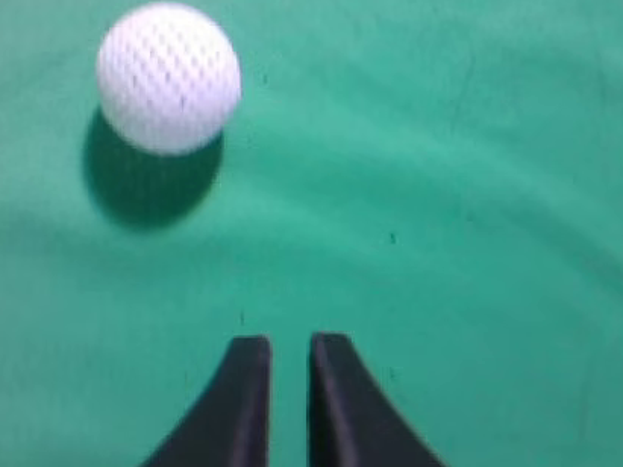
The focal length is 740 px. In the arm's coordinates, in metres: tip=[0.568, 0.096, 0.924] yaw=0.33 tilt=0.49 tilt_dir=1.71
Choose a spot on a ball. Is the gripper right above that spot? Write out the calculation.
Ball: pixel (169, 73)
Going straight down, the gripper lands at: (255, 339)
Error right in the image ≈ -0.026 m
Error up in the image ≈ 0.070 m
Image right, in the arm's axes = (cos(yaw), sin(yaw)) = (cos(0.33), sin(0.33)) = (0.946, 0.324)
Image up, in the arm's axes = (-sin(yaw), cos(yaw)) = (-0.324, 0.946)
Move = error right × image right + error up × image up = -0.026 × (0.946, 0.324) + 0.070 × (-0.324, 0.946) = (-0.047, 0.058) m
New position = tip + move = (0.568, 0.096) + (-0.047, 0.058) = (0.521, 0.154) m
Length of the move = √((-0.047)² + 0.058²) = 0.075 m
Lined up (within 0.02 m)? 0.075 ≥ 0.02, so no
